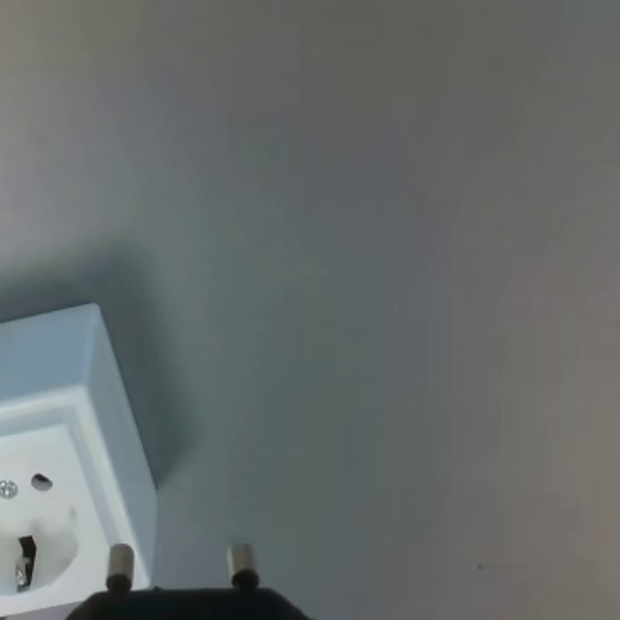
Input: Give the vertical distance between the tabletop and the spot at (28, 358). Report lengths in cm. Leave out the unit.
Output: 2.5
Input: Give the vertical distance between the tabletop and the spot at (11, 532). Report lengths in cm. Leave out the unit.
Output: 3.2
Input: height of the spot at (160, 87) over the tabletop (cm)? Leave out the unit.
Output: 0.0
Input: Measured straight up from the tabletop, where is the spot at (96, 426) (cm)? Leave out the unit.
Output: 4.5
